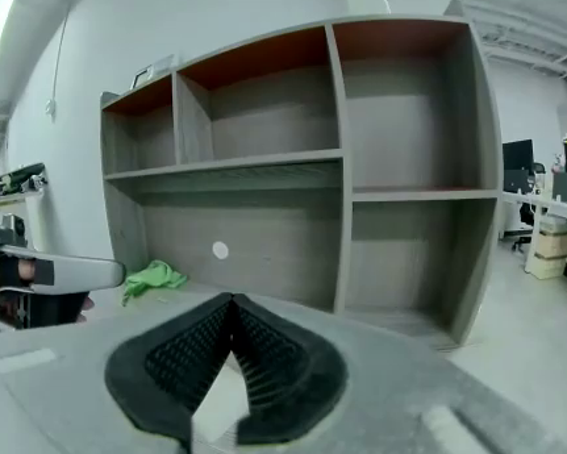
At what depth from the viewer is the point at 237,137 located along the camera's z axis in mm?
430

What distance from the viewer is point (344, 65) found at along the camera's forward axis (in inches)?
13.37

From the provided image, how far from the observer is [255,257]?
49.9 cm

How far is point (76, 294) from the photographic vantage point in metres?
0.11

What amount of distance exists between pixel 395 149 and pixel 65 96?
5.197 ft

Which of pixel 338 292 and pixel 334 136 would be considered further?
pixel 334 136

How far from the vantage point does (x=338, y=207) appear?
0.42 meters

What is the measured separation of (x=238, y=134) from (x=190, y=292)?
0.44 meters

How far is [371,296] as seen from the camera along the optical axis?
1.498 feet

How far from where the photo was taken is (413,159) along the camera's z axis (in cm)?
36.8

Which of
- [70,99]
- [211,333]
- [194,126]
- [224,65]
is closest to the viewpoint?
[211,333]

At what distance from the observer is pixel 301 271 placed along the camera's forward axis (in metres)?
0.48

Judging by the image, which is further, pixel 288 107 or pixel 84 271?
pixel 288 107

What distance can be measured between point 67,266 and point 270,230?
1.310 feet

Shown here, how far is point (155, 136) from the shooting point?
18.59 inches

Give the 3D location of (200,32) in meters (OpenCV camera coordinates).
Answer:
(-0.203, -0.543, 0.362)

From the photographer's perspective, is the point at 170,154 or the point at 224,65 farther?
the point at 170,154

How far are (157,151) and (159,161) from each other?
31 mm

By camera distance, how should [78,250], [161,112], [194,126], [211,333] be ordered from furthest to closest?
1. [78,250]
2. [161,112]
3. [194,126]
4. [211,333]

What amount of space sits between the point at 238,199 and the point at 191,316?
409 millimetres

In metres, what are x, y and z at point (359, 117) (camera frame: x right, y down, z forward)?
(0.163, -0.214, 0.367)

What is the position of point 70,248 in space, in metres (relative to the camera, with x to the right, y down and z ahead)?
(-1.336, 0.194, 0.827)

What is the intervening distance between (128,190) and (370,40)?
72.2cm
